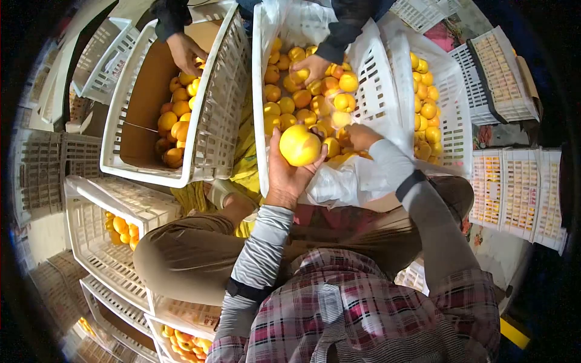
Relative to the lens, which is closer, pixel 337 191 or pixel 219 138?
pixel 337 191

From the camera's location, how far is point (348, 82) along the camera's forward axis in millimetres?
498

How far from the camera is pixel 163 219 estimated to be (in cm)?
43.3

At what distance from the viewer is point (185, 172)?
1.030ft

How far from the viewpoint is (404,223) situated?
373 mm

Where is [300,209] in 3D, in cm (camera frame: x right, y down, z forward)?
(3.1, 8.1, 66.6)

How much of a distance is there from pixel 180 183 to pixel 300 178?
0.231 metres

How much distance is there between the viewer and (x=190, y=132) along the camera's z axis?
0.307 metres

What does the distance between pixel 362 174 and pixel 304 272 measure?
0.237m

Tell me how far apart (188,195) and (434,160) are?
3.089 ft

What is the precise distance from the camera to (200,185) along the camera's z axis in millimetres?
596

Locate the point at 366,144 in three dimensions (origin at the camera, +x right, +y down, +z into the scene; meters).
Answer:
(0.170, -0.096, 0.391)

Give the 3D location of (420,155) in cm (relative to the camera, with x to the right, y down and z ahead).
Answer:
(44.9, -11.0, 52.2)

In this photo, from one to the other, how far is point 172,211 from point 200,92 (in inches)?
15.80

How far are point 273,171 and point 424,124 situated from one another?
619 millimetres

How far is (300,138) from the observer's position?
0.928 feet

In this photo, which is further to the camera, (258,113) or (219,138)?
(219,138)

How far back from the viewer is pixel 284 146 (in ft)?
1.003

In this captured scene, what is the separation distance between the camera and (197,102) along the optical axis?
299 mm

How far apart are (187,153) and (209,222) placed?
14.5cm
